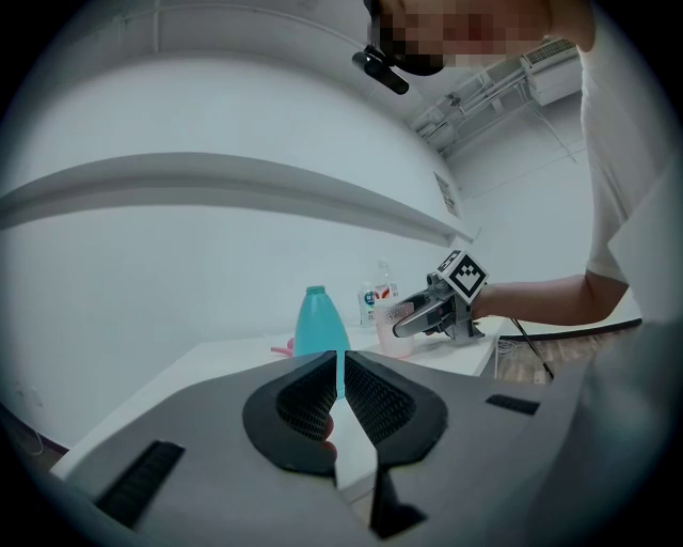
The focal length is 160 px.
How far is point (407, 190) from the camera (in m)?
1.12
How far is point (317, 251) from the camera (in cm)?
80.9
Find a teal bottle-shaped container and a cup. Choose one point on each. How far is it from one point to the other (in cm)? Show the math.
Teal bottle-shaped container: at (321, 331), depth ~ 16.6 cm
Cup: at (387, 314), depth ~ 26.4 cm
Gap in the image plane ~ 9.8 cm
Depth gap = 26.4 - 16.6 = 9.8 cm
Distance = sqrt(gap in the image plane**2 + depth gap**2) = sqrt(9.8**2 + 9.8**2) = 13.9 cm
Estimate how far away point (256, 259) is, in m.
0.65
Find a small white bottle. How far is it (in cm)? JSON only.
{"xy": [366, 295], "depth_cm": 56.3}
